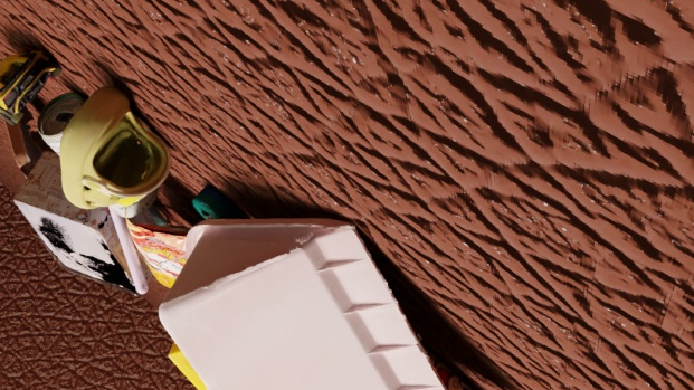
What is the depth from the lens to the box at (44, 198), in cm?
126.3
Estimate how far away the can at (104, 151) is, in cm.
105.0
